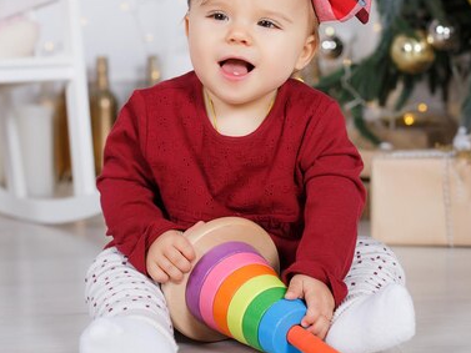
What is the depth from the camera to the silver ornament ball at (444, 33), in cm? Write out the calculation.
Edge pixels: (427, 34), (458, 34)
Actual span parallel to the image plane ≈ 5.6 cm
Span in the image = 458 - 427 = 31 px
Focal length ≈ 1010 px
Depth = focal length × actual span / span in the image = 1010 × 5.6 / 31 = 182.5 cm
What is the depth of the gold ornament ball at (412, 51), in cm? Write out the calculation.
Edge pixels: (389, 54), (434, 54)
Actual span parallel to the image plane ≈ 8.0 cm
Span in the image = 434 - 389 = 45 px
Depth = focal length × actual span / span in the image = 1010 × 8.0 / 45 = 179.6 cm
